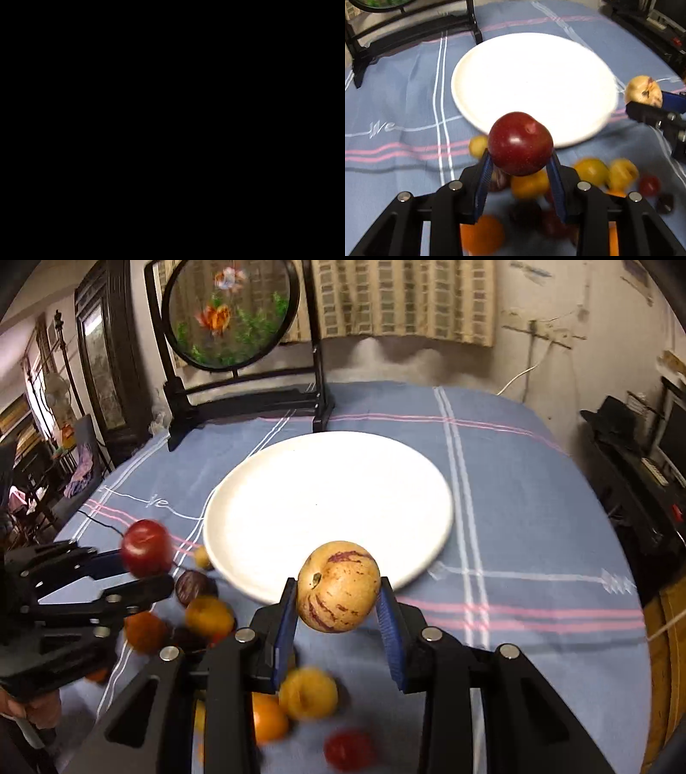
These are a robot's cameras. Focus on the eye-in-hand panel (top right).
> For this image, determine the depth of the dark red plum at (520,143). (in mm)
Estimated at 95 mm.
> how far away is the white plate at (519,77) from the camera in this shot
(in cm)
Depth: 29.1 cm.
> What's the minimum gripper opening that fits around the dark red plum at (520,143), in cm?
Approximately 3.9 cm.
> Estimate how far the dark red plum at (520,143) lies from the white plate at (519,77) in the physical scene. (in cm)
approx 20.8 cm
